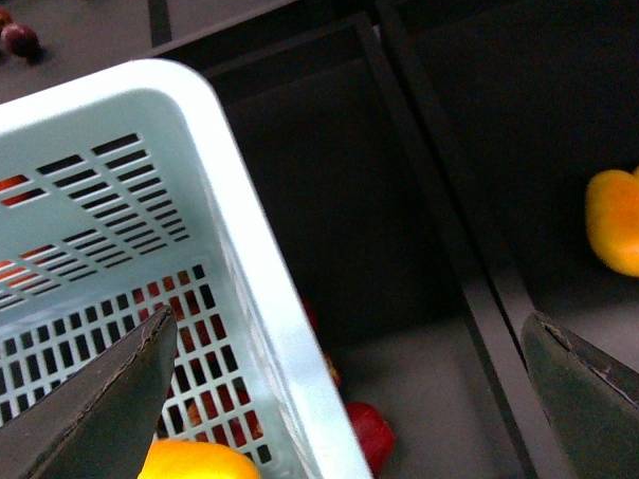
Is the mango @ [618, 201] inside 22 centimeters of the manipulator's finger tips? No.
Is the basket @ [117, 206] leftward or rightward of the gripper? Left.
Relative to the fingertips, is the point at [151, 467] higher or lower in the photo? Lower.
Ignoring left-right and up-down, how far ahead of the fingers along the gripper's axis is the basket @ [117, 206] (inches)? 6.5 inches.
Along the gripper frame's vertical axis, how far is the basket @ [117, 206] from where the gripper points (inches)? Down: 2.0 inches.
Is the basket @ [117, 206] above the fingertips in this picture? Yes.
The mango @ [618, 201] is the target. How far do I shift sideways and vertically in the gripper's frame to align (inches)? Right: 11.4 inches, then down: 4.4 inches.
